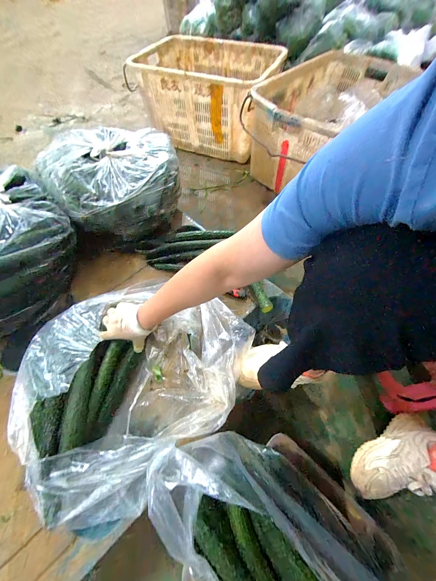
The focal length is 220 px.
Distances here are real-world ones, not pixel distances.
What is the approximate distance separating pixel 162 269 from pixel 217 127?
0.820 meters

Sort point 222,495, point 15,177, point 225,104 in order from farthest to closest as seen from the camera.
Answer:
point 225,104 → point 15,177 → point 222,495

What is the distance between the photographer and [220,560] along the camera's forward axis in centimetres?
34.9

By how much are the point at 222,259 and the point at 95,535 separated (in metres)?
0.572

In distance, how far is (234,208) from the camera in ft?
3.326

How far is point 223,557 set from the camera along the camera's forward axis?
353 millimetres

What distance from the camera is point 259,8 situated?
1.196 m

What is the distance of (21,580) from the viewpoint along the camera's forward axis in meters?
0.387

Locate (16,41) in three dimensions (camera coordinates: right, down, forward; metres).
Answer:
(-1.333, -1.645, 1.451)

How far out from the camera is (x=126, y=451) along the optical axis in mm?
417

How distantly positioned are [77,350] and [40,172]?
0.569 m

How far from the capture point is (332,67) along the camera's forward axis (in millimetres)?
1041

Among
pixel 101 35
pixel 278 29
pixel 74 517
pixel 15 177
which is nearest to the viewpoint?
pixel 74 517

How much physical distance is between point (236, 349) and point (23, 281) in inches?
22.02

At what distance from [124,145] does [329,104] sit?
0.952 metres

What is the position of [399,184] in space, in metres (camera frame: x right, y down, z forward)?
(0.178, -0.104, 0.216)

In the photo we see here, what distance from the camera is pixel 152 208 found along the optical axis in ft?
2.242

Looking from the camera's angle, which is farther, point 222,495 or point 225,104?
point 225,104

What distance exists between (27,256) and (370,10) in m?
2.366

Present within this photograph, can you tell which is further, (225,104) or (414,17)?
(414,17)

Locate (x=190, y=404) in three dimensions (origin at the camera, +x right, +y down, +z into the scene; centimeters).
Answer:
(-6.0, 25.0, 47.9)

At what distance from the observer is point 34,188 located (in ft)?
2.121

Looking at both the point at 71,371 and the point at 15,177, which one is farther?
the point at 15,177
